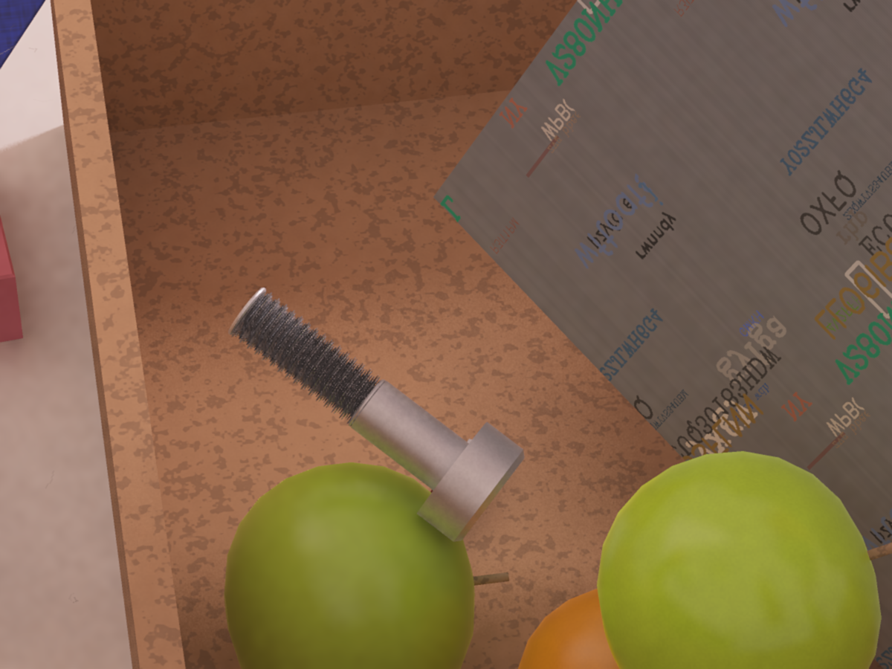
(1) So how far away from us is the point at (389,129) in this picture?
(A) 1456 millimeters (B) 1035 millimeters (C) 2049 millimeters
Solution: (B) 1035 millimeters
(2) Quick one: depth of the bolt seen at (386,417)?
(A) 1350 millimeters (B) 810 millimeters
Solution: (B) 810 millimeters
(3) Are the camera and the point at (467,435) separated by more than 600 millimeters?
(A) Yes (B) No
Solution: (A) Yes
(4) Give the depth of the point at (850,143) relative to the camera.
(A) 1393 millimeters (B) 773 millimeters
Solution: (B) 773 millimeters
